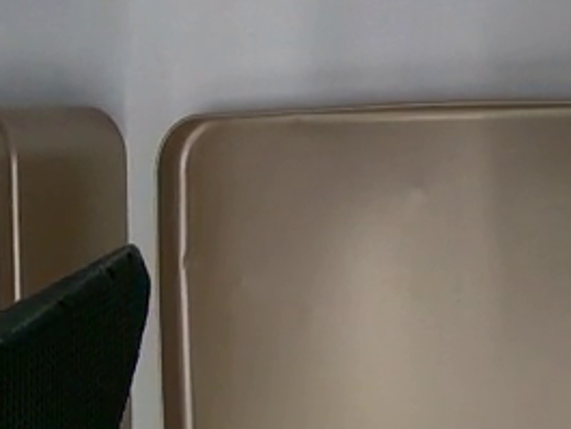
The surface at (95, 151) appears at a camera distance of 0.34 metres.
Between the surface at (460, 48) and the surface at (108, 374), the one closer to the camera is the surface at (108, 374).
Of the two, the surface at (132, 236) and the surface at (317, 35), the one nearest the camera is the surface at (317, 35).
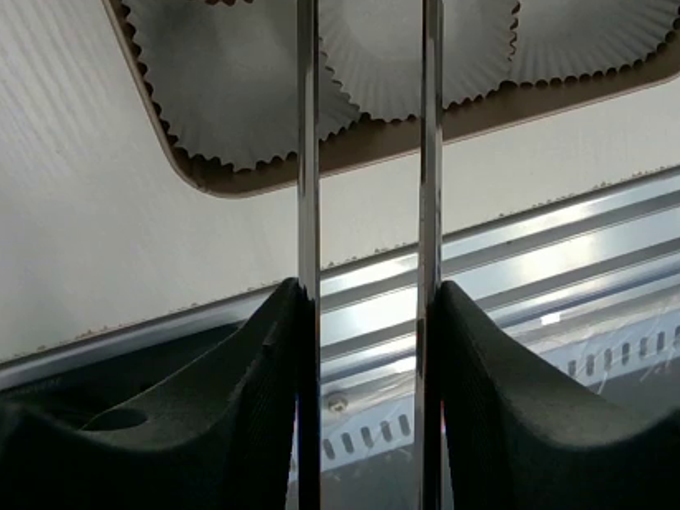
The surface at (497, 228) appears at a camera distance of 0.30 metres.
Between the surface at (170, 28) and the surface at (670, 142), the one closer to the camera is the surface at (170, 28).
